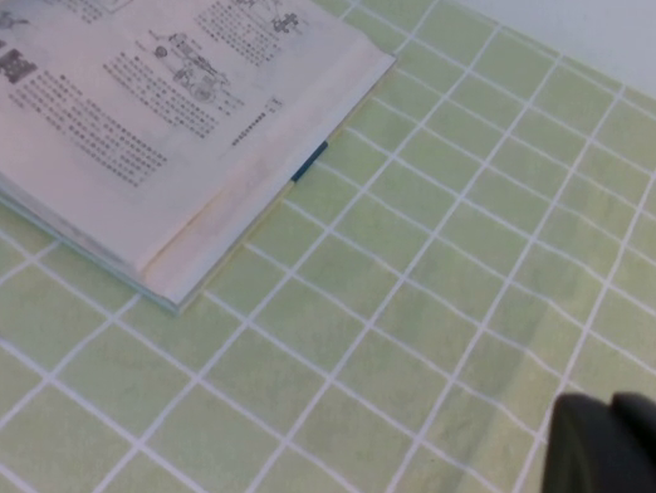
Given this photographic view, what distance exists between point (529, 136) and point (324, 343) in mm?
234

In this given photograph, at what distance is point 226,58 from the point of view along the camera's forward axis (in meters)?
0.46

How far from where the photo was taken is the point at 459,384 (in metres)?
0.38

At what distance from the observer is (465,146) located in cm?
49.6

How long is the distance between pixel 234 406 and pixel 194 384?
21mm

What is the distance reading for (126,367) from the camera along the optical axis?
33.8 centimetres

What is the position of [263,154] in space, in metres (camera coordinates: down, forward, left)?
(-0.053, 0.432, 0.037)

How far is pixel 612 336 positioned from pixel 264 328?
198mm

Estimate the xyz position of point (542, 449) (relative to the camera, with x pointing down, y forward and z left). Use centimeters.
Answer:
(9.8, 37.4, -10.3)

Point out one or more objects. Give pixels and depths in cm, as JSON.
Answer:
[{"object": "book", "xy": [127, 89], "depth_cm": 41.2}]

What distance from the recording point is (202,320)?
363 millimetres

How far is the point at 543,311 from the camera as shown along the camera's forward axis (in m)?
0.43

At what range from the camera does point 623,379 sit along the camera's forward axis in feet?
1.36

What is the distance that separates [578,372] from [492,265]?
0.07m

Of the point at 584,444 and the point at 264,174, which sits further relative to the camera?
the point at 264,174

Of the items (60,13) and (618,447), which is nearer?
(618,447)

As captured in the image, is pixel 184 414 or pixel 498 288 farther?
pixel 498 288

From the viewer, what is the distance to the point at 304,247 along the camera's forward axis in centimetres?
40.8
